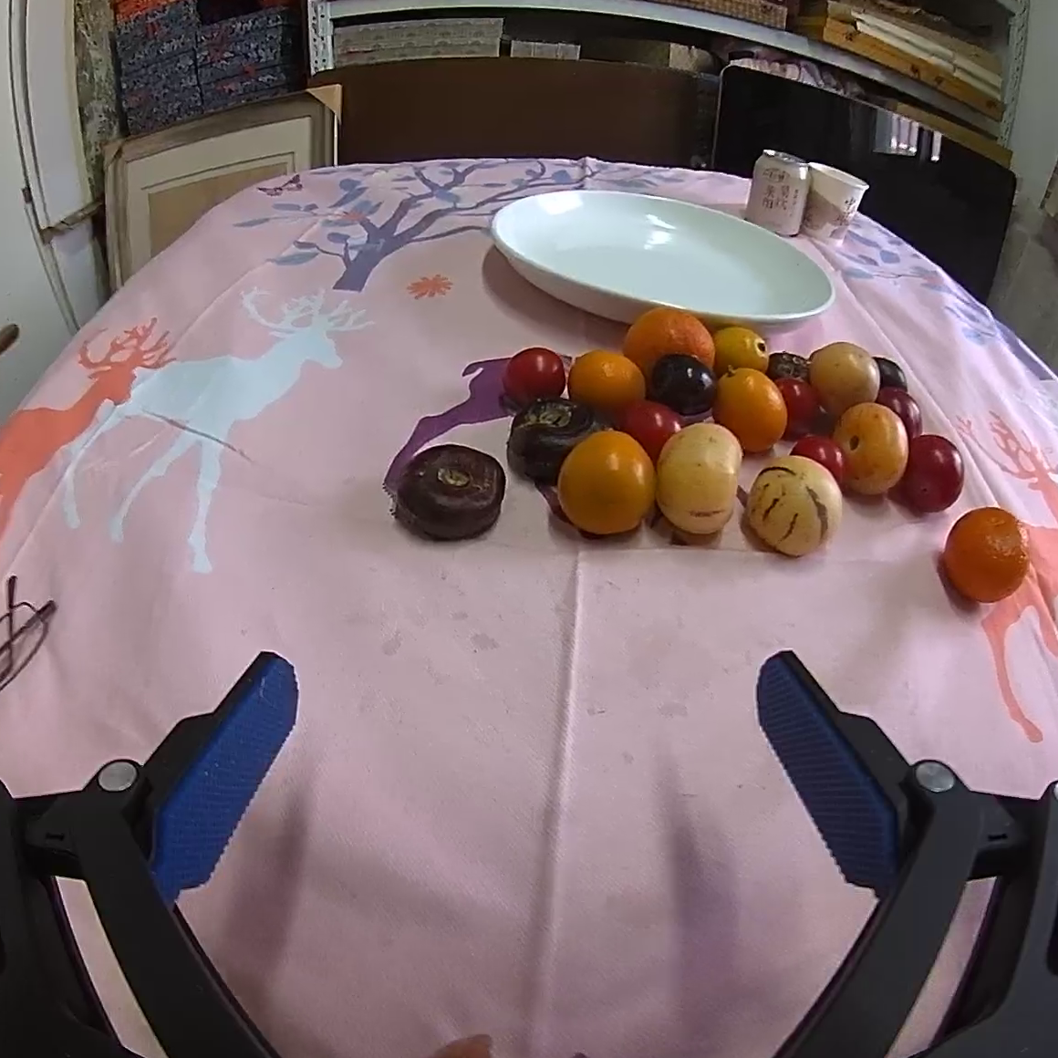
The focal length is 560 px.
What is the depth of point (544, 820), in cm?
13.9
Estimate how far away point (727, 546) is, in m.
0.21
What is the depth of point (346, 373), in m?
0.29
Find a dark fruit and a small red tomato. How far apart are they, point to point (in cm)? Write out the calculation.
Dark fruit: pixel (450, 492), depth ~ 20.6 cm
Small red tomato: pixel (535, 372), depth ~ 26.0 cm
Offset across the image ~ 6.6 cm
Depth offset = 26.0 - 20.6 = 5.4 cm
Straight-line distance = sqrt(offset across the image**2 + depth offset**2) = sqrt(6.6**2 + 5.4**2) = 8.5 cm
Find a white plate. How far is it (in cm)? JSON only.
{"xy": [612, 253], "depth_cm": 40.8}
